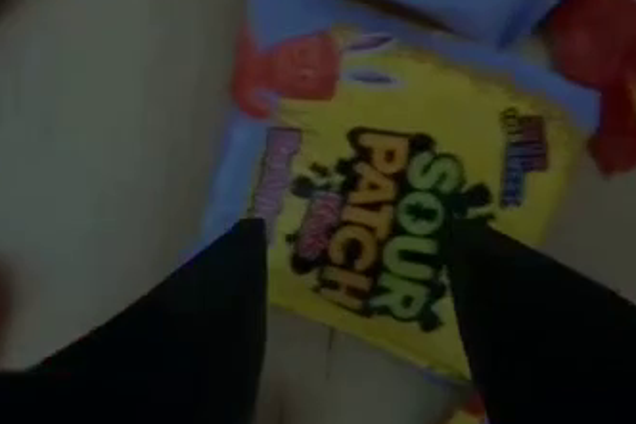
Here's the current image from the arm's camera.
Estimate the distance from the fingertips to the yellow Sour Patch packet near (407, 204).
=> 0.020 meters
